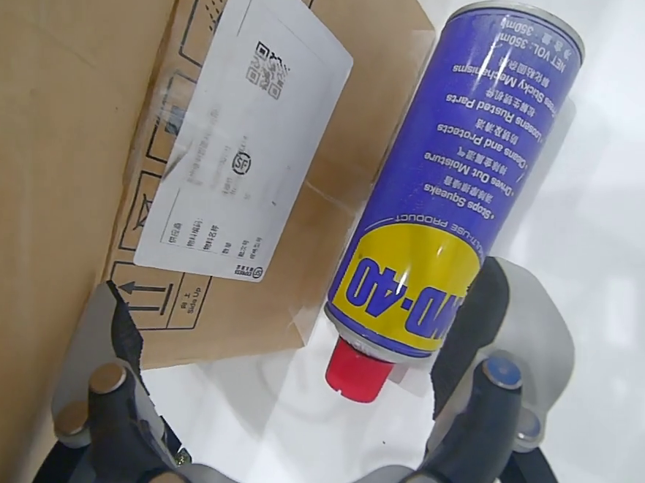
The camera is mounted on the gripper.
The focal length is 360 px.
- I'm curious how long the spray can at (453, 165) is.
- 207 mm
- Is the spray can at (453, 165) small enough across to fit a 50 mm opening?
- no
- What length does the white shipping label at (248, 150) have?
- 136 mm
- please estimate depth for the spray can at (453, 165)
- 153 mm
